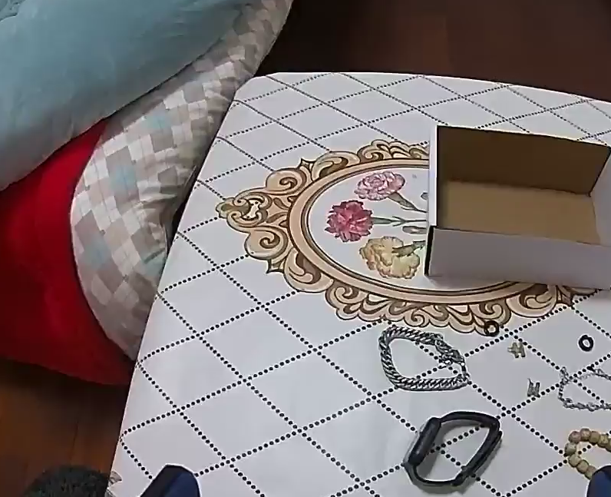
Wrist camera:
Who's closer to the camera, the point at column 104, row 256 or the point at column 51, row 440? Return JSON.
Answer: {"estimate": "point at column 104, row 256"}
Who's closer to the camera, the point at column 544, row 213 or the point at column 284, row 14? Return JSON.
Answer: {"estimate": "point at column 544, row 213"}
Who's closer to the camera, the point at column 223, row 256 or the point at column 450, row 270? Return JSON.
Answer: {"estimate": "point at column 450, row 270"}
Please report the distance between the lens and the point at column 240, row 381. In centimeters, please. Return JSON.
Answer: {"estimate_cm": 36.8}
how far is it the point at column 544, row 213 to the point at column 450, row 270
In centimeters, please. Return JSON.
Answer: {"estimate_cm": 12.3}
